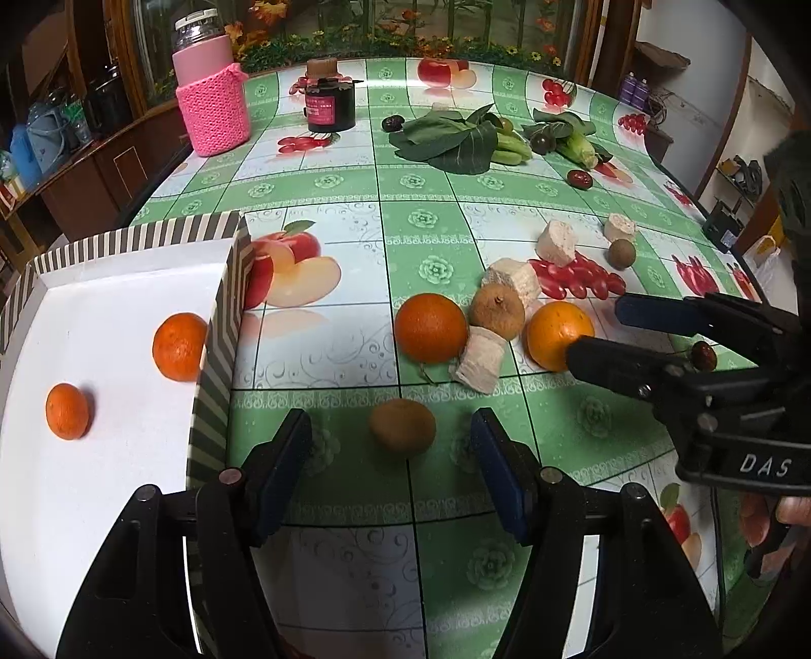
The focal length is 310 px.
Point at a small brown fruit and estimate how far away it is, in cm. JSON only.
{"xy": [402, 426], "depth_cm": 10.8}
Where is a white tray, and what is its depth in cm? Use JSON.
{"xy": [218, 325], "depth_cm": 11.5}
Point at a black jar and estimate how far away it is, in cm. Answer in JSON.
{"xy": [329, 104], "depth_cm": 26.6}
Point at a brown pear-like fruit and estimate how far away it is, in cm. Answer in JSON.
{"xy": [496, 309], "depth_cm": 13.4}
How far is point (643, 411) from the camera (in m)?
0.127
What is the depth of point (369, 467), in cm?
11.7
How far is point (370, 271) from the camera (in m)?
0.174
